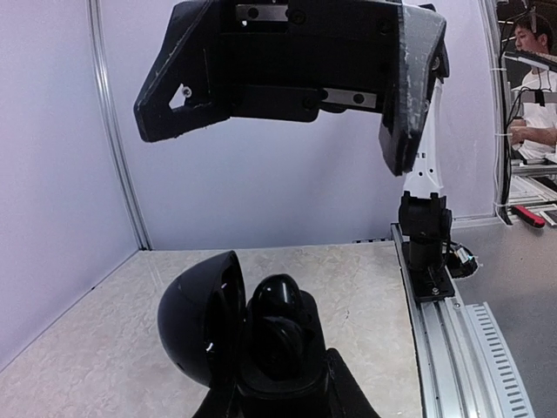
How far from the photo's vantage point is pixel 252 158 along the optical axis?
0.756m

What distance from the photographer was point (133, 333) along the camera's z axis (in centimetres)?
48.4

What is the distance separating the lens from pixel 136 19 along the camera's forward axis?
68.1 cm

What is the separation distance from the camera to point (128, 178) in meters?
0.859

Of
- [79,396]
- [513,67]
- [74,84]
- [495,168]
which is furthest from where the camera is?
[74,84]

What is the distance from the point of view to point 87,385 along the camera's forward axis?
0.359 metres

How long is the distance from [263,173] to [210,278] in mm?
694

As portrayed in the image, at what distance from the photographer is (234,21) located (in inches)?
5.36

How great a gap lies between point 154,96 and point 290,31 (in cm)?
7.4

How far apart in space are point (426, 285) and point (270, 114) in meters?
0.436

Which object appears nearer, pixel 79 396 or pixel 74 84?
pixel 79 396

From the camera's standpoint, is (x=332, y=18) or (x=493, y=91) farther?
(x=493, y=91)

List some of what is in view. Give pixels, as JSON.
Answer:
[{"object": "case", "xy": [252, 335]}]

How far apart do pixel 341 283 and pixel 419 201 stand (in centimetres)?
20.2

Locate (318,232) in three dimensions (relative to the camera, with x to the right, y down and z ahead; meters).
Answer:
(0.102, 0.057, 0.785)

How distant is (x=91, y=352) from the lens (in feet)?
1.427

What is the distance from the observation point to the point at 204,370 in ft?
0.219

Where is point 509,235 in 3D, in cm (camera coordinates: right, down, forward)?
(51.1, 5.7, 54.8)
